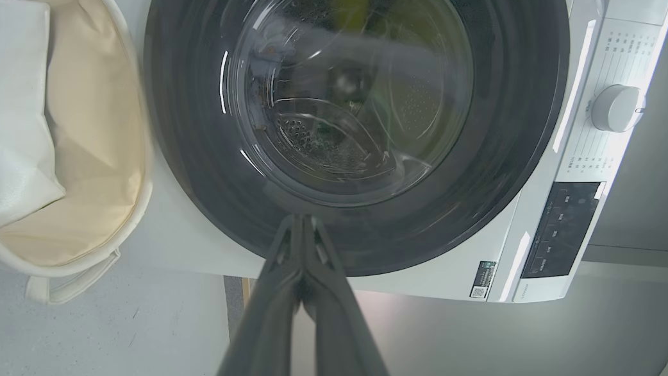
Estimate the distance from the camera to the door seen at (x=518, y=133). Answer in a sentence.
In camera coordinates, the door seen at (x=518, y=133) has a depth of 360 millimetres.
Need depth of point (x=590, y=120) from the camera. Answer in a sentence.
Point (x=590, y=120) appears at a camera distance of 419 millimetres.
What's the range from the camera to point (x=117, y=51)? Answer in a sentence.
Judging by eye, point (x=117, y=51) is 332 millimetres from the camera.
Point (x=256, y=199): more than 300 millimetres from the lens or not? Yes or no?
Yes
